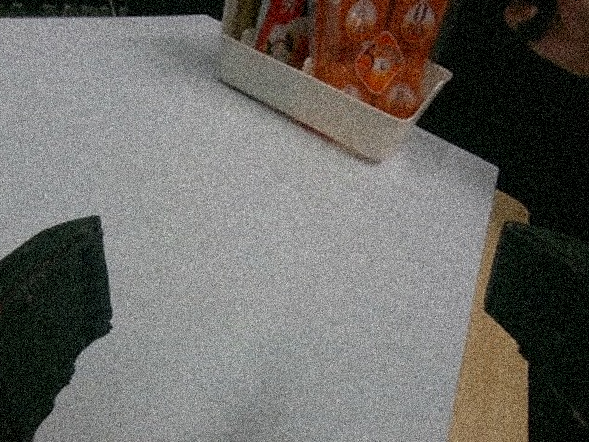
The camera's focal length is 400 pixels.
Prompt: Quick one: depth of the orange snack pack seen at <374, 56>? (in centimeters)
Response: 38.8cm

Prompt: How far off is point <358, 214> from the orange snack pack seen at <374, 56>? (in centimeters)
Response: 16.4cm

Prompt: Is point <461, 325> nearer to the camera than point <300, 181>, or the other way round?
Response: Point <461, 325>

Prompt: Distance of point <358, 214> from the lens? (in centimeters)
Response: 33.1cm

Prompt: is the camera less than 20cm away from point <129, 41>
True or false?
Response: False

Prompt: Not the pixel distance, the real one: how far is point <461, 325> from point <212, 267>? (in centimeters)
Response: 16.6cm

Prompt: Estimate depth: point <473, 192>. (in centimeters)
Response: 45.8cm

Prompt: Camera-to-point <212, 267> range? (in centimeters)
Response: 22.6cm

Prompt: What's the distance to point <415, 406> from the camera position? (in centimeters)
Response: 20.6cm

